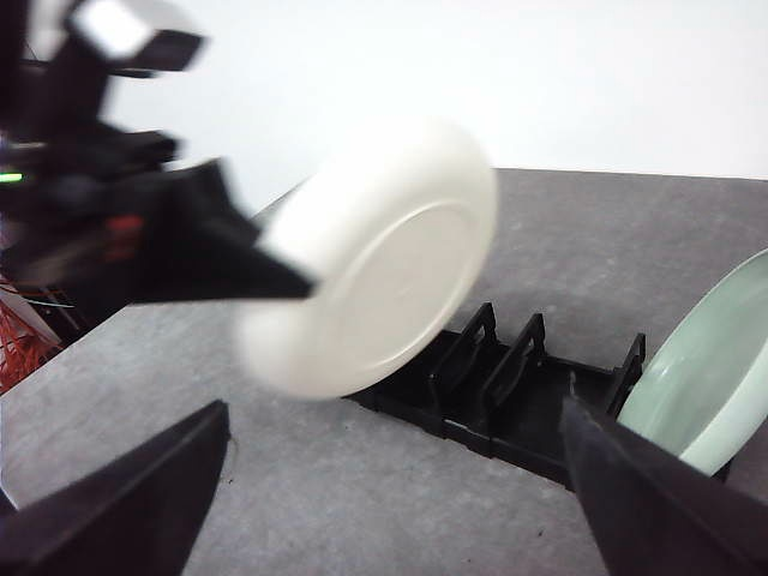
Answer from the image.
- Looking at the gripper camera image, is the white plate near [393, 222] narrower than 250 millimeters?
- Yes.
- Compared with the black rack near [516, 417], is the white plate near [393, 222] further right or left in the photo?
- Left.
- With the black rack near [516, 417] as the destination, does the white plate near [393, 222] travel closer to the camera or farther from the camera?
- Farther.
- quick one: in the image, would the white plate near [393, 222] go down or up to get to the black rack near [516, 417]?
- Down.
